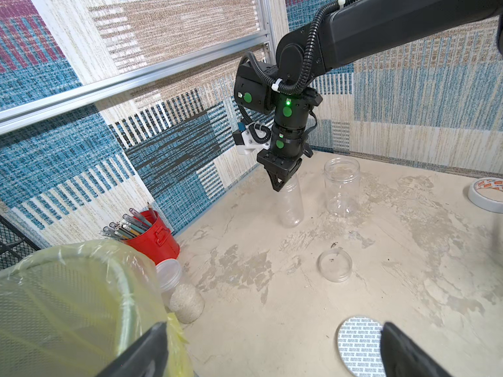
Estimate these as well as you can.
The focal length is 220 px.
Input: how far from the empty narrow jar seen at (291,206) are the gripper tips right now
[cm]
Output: 42.7 centimeters
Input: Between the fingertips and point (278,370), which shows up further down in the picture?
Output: point (278,370)
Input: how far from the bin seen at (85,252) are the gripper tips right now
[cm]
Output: 21.0 centimeters
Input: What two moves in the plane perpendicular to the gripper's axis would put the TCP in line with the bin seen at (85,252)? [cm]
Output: left by 17.9 centimeters, down by 5.3 centimeters
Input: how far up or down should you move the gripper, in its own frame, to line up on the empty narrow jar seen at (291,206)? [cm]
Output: down by 17.9 centimeters
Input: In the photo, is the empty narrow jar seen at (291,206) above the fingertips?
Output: yes
